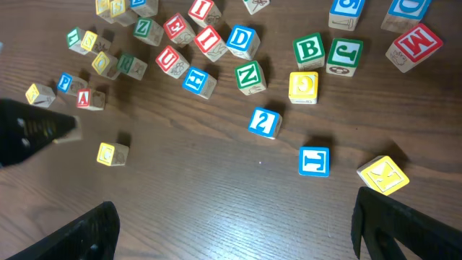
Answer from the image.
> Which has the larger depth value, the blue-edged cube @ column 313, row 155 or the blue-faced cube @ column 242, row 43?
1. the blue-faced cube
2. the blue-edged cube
1. the blue-faced cube
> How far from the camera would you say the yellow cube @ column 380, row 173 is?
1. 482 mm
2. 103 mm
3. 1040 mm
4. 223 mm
4. 223 mm
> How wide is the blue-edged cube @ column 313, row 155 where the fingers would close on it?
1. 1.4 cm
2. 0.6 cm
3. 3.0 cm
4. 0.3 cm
3. 3.0 cm
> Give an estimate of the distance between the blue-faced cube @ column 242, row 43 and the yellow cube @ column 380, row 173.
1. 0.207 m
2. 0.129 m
1. 0.207 m
